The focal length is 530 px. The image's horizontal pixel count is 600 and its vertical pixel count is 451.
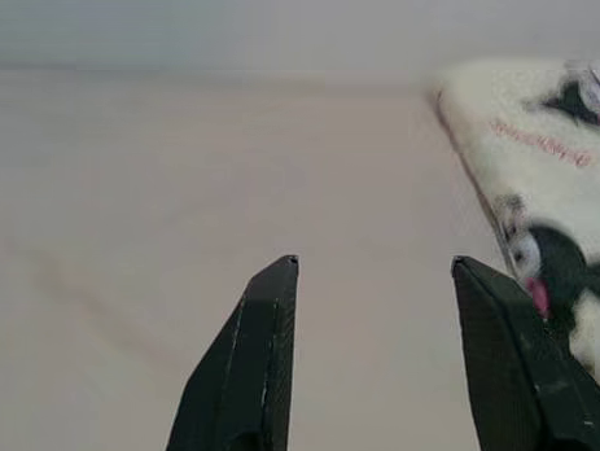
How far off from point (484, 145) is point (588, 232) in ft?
0.653

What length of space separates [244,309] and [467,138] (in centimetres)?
74.0

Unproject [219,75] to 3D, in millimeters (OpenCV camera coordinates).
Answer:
(-145, -269, 948)

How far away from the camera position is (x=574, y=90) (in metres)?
0.829

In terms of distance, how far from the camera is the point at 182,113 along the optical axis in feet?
2.756

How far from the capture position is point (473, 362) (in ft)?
0.316

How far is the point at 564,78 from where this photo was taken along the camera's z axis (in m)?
0.846

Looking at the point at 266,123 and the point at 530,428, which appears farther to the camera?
the point at 266,123

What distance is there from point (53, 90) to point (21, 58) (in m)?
0.141

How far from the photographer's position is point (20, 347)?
483mm

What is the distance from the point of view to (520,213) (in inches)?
23.79

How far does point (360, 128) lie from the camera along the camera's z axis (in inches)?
32.95

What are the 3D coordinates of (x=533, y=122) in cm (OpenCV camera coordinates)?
(34.5, -15.3, 76.0)

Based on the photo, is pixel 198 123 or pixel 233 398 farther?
pixel 198 123

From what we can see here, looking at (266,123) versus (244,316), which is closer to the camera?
(244,316)

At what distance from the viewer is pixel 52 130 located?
31.32 inches

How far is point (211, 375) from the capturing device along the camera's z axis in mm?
76

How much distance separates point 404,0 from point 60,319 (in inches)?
28.79

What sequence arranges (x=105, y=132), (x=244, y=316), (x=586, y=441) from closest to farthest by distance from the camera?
1. (x=586, y=441)
2. (x=244, y=316)
3. (x=105, y=132)

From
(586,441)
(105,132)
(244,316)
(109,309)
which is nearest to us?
(586,441)

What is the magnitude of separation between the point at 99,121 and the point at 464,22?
639mm

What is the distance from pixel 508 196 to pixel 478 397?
0.588m

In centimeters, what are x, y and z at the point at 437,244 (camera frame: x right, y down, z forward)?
(16.5, 2.3, 62.9)
